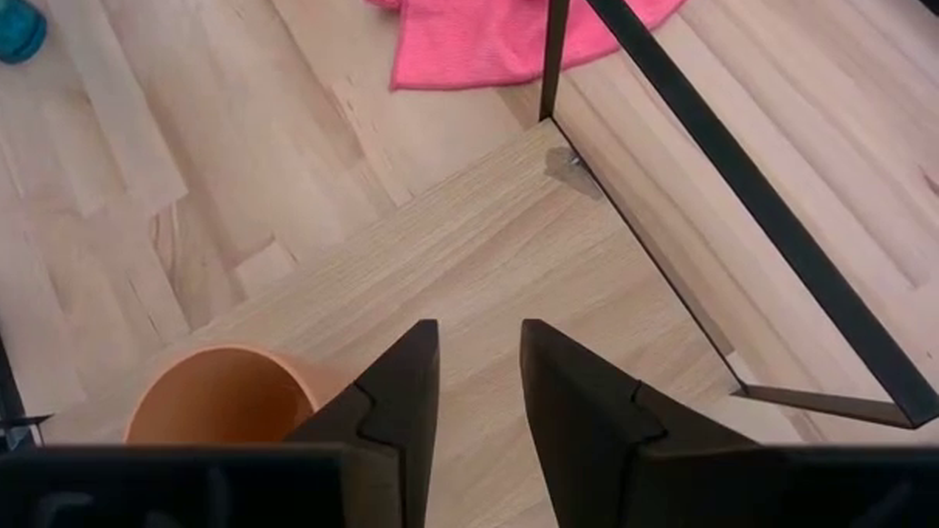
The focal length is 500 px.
What left-right shift would put the TCP in line with the orange-brown cup @ column 234, row 395 (cm)?
Left 11.2 cm
How far ahead along the tool axis is the pink cloth @ column 471, row 34 from the TCP (cm)?
Approximately 33.0 cm
Distance of the orange-brown cup @ column 234, row 395 from the lens (cm)?
Approximately 24.6 cm
